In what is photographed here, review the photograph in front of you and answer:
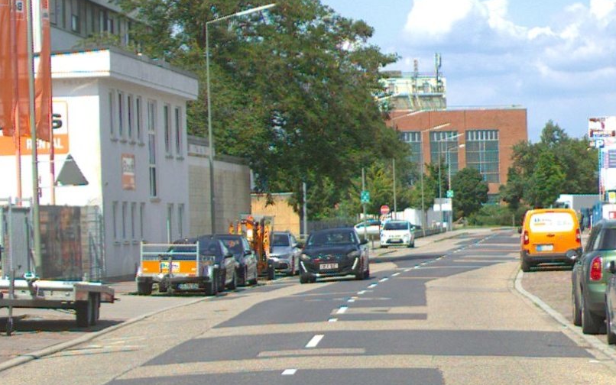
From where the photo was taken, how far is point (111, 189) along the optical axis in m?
70.9

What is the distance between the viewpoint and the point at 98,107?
7097 cm

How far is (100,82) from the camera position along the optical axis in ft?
233

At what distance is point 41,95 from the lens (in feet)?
208

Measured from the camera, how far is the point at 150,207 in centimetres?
7452

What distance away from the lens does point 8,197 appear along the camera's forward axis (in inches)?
2802
